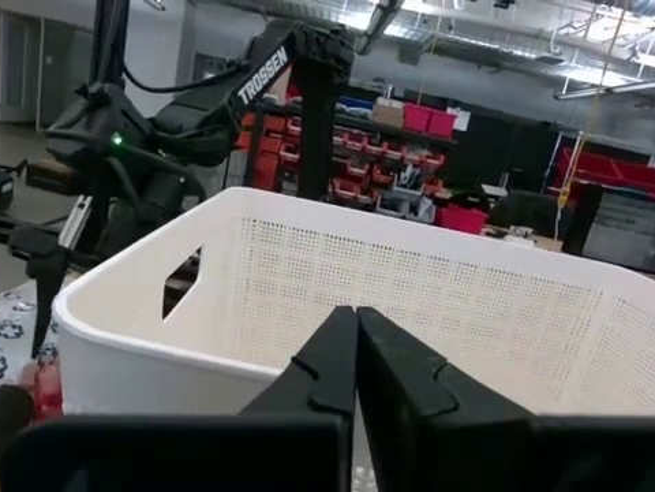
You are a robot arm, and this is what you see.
In terms of distance to the camera, between the spot at pixel (377, 453) and the spot at pixel (173, 119) the larger belongs to the spot at pixel (173, 119).
The range from the camera to the basket wall @ (418, 295) is 0.400 m.
Relative to the spot at pixel (476, 339), the spot at pixel (152, 56) is further back by 4.046 m.
When the spot at pixel (67, 305) and the spot at pixel (629, 263) are compared by distance to the camera, the closer is the spot at pixel (67, 305).
The camera is separated from the spot at pixel (179, 110) by 0.444 m.
The estimated distance from the spot at pixel (629, 263) to the basket wall @ (418, 295) is 2.448 m.
A straight line from the spot at pixel (173, 119) to the spot at pixel (476, 339) would be 0.358 m long.
